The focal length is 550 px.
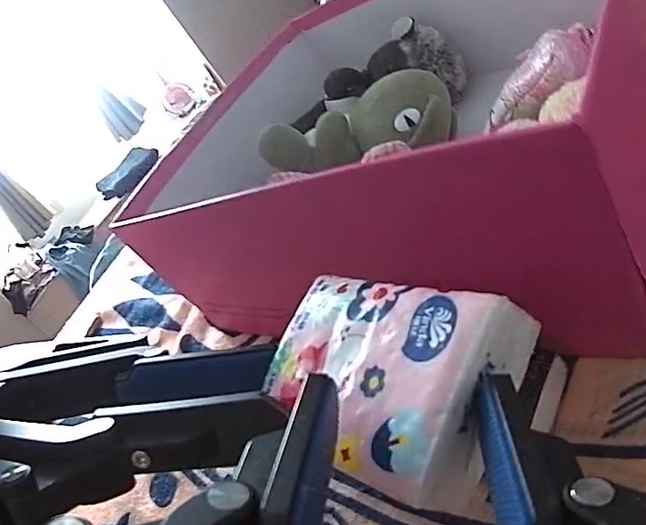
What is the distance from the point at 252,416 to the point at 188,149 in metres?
0.26

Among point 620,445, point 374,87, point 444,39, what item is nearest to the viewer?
point 620,445

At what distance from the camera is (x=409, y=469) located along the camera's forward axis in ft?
0.38

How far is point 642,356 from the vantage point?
0.17 meters

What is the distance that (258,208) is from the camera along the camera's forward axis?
0.681 feet

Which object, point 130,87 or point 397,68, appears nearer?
point 397,68

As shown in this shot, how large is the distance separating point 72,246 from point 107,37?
1108 mm

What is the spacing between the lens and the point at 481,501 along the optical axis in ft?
0.58

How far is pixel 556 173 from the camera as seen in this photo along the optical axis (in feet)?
0.41

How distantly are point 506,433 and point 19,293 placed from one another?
2.31 metres

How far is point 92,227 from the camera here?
88.84 inches

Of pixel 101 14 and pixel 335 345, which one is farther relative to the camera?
pixel 101 14

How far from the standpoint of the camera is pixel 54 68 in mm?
2334

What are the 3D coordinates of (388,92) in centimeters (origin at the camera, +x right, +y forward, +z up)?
(3.7, 31.6, 10.2)

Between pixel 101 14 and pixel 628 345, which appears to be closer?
pixel 628 345

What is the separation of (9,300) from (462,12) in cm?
216.7

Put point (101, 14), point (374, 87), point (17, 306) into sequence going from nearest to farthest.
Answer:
point (374, 87), point (17, 306), point (101, 14)

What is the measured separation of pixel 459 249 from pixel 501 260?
0.045 ft

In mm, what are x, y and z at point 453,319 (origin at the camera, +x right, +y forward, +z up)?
(30, 125, -13)

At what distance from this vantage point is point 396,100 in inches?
12.31

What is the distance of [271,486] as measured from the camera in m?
0.09

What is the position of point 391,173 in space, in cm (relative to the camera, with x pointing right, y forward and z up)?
(1.9, 15.5, 2.5)

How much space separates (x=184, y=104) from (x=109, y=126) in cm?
41.1
